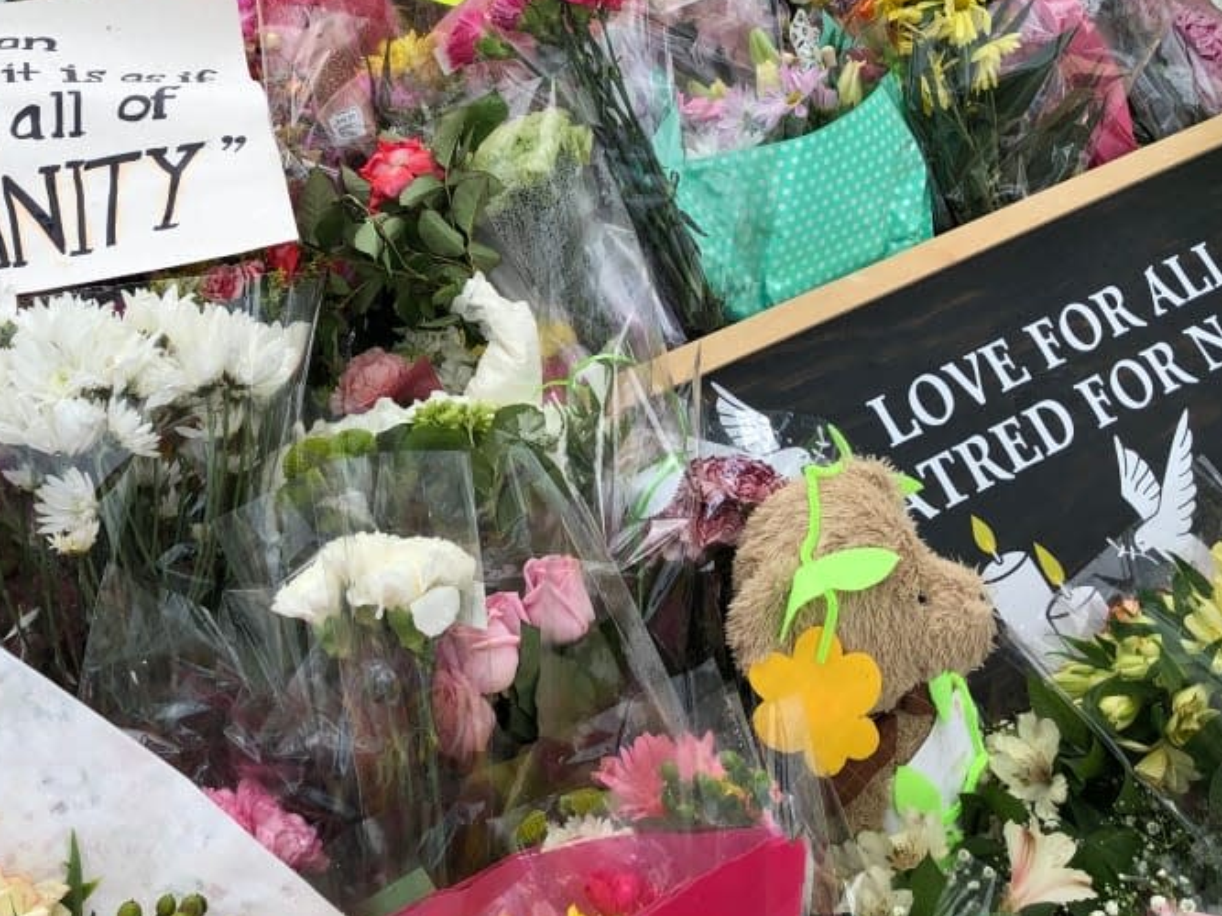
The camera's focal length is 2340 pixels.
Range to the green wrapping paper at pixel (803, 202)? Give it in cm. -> 165.0
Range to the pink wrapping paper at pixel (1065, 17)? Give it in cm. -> 185.5
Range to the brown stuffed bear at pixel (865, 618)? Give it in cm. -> 134.2
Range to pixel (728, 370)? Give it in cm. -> 158.3
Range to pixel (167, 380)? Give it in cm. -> 129.5
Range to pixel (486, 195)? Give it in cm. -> 155.0
